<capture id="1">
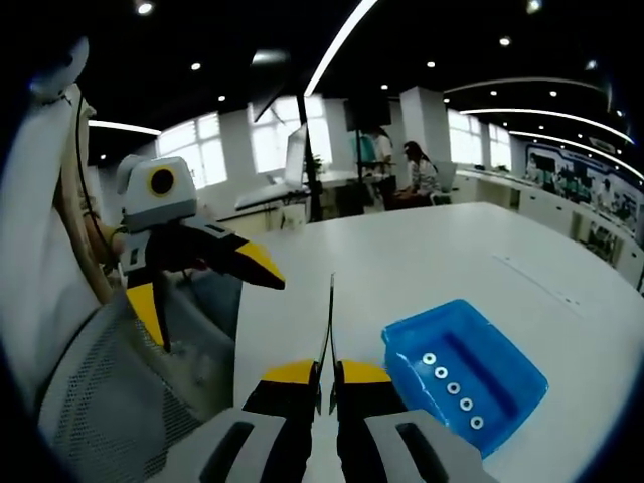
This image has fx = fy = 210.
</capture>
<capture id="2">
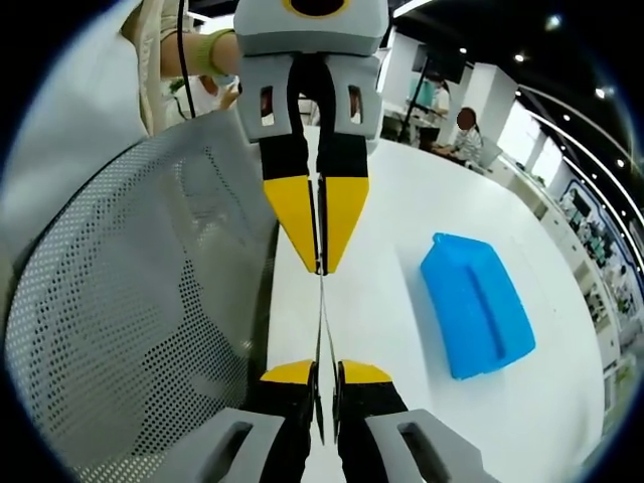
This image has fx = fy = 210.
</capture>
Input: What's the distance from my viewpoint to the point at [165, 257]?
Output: around 5.5 inches
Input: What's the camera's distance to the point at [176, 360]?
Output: around 4.8 inches
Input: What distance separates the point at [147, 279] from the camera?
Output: around 4.8 inches
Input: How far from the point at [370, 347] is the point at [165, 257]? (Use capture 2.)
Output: around 7.8 inches
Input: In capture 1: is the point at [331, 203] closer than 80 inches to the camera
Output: no
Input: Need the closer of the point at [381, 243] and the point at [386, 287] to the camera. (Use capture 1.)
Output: the point at [386, 287]
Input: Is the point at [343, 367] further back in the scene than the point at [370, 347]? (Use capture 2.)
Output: no
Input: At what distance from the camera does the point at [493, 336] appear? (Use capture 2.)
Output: around 7.9 inches
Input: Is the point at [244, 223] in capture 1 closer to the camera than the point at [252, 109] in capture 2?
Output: no
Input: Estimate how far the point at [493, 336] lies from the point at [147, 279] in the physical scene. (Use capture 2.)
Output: around 14.9 inches
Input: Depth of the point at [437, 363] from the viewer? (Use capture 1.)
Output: around 7.9 inches
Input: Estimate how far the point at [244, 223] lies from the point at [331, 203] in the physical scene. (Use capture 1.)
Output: around 73.3 inches
